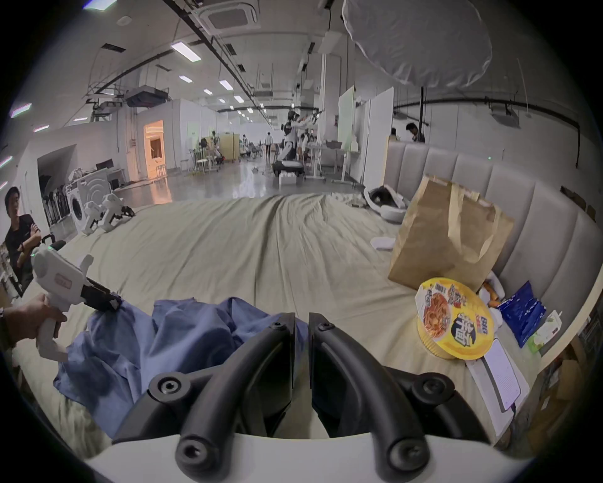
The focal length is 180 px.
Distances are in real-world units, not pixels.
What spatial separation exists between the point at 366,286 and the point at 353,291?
36 mm

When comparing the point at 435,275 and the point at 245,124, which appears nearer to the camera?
the point at 435,275

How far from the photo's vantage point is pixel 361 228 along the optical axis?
0.601 meters

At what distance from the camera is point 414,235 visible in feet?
0.985

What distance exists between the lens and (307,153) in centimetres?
412.7

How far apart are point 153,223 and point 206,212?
0.842 ft

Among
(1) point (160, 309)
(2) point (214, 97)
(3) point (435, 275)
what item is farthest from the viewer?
(2) point (214, 97)

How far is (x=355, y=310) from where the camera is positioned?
310 mm

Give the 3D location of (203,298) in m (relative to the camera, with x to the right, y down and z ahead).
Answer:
(-0.195, 0.112, 0.312)

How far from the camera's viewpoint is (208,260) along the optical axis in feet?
1.368

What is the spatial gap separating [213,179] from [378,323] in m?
4.659

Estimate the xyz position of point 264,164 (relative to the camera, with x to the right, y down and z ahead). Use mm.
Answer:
(-1159, -2419, 5213)

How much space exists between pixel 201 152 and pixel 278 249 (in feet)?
20.346

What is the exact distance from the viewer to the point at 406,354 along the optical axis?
223 mm

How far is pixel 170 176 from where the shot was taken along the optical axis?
188.26 inches

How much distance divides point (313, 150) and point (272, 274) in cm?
408.5

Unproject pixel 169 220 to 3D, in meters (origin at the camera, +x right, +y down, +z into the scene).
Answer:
(-0.563, -0.092, 0.627)

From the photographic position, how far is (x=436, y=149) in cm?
52.2

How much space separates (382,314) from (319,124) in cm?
592.1

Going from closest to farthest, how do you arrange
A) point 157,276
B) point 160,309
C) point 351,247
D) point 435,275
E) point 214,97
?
point 160,309 < point 435,275 < point 157,276 < point 351,247 < point 214,97

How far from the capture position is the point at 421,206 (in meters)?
0.269

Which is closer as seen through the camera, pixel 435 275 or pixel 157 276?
pixel 435 275

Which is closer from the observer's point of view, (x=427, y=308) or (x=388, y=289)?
(x=427, y=308)
